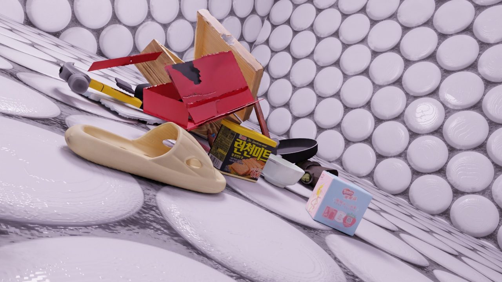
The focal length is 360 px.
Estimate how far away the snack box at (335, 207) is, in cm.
75.2
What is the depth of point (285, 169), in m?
0.872
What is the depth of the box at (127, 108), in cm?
92.5
